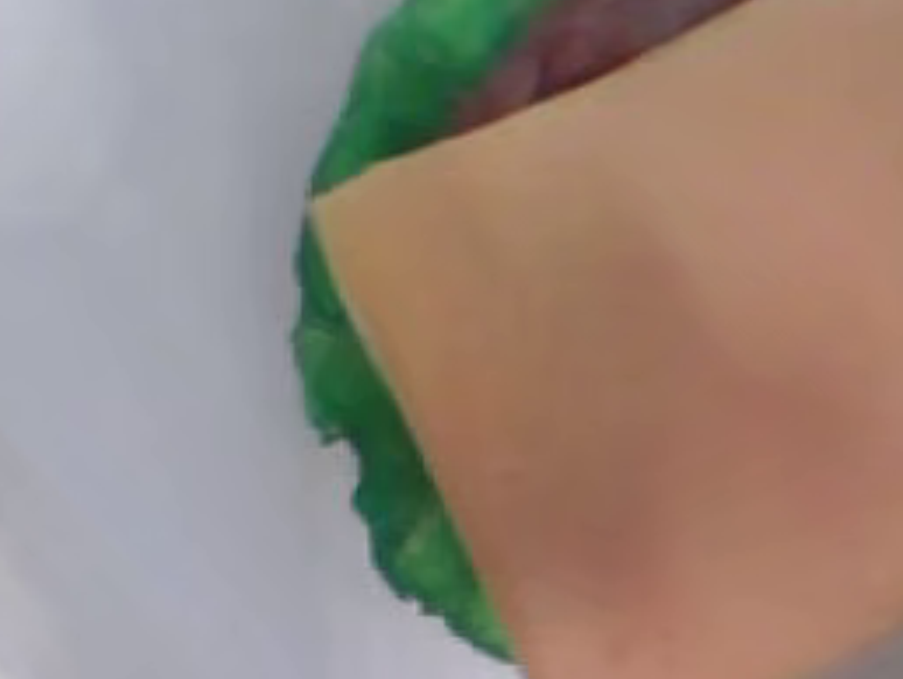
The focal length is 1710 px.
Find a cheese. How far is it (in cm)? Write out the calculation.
Position in the image: (733, 337)
Edge pixels: (640, 60), (895, 629)
Size in the image = √((895 − 640)² + (629 − 60)²) = 624 px
Actual size ≈ 8.1 cm
Depth = focal length × actual size / size in the image = 1710 × 8.1 / 624 = 22.2 cm
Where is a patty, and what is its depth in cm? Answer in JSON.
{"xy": [631, 5], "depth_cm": 20.5}
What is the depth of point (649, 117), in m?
0.201
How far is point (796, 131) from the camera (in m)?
0.203
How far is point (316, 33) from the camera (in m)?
0.240
